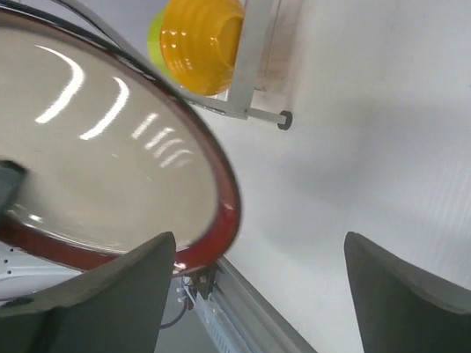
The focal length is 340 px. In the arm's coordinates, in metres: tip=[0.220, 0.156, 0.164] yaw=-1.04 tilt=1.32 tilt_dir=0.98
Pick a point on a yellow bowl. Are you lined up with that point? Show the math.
Yellow bowl: at (203, 15)
Where the gripper would land if it went straight down: (458, 248)
Error right in the image ≈ -0.170 m
Error up in the image ≈ 0.241 m
Image right, in the arm's axes = (cos(yaw), sin(yaw)) = (cos(-1.04), sin(-1.04)) = (0.506, -0.862)
Image up, in the arm's axes = (-sin(yaw), cos(yaw)) = (0.862, 0.506)
Move = error right · image right + error up · image up = -0.170 · (0.506, -0.862) + 0.241 · (0.862, 0.506) = (0.122, 0.268) m
New position = tip + move = (0.220, 0.156) + (0.122, 0.268) = (0.342, 0.424) m
Distance to move = √(0.122² + 0.268²) = 0.294 m
Lined up (within 0.02 m)? 0.294 ≥ 0.02, so no
